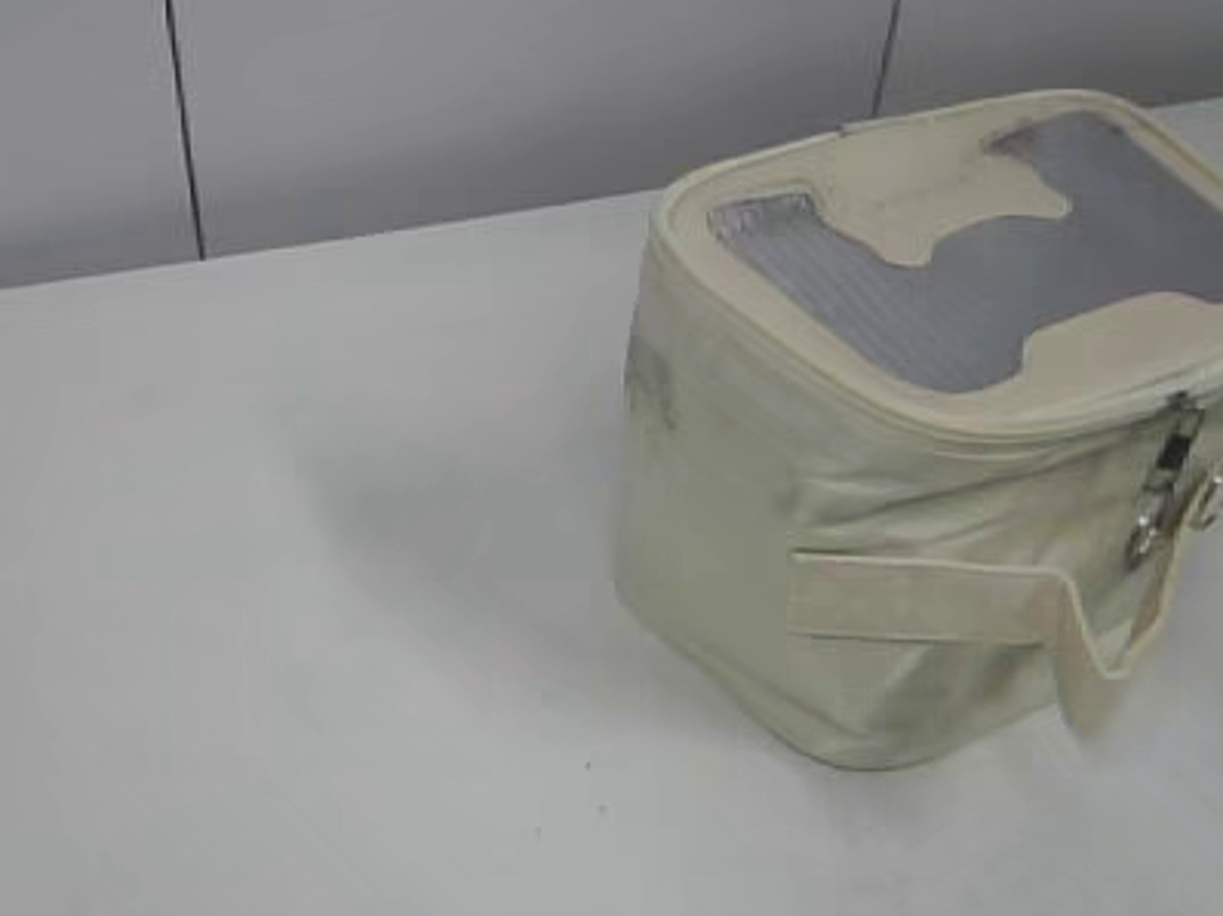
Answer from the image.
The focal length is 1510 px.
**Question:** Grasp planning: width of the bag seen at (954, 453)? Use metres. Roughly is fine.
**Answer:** Approx. 0.18 metres.

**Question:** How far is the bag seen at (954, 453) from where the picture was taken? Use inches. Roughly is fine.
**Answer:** Approx. 15 inches.

